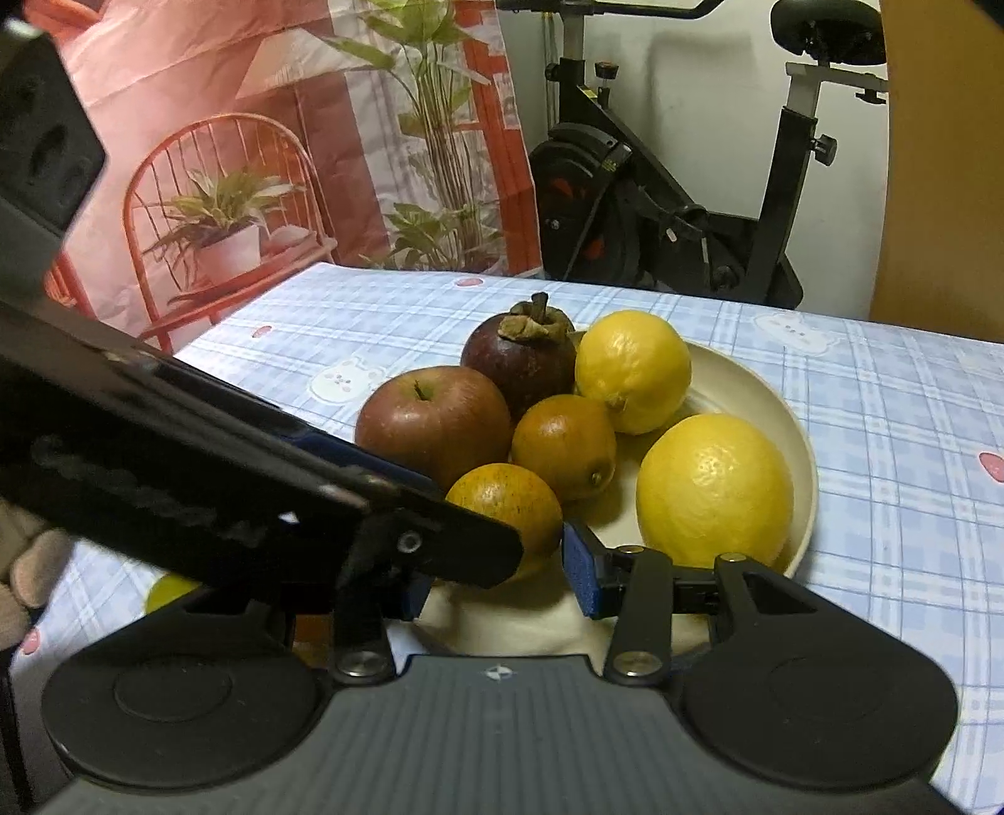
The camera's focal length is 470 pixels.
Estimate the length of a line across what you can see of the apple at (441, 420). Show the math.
Actual size ~ 5.8 cm
Endpoints: (378, 388), (508, 455)
Size in the image = sqrt((508 - 378)**2 + (455 - 388)**2) = 146 px
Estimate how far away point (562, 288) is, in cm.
37.0
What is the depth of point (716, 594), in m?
0.09
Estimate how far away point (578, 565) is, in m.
0.12
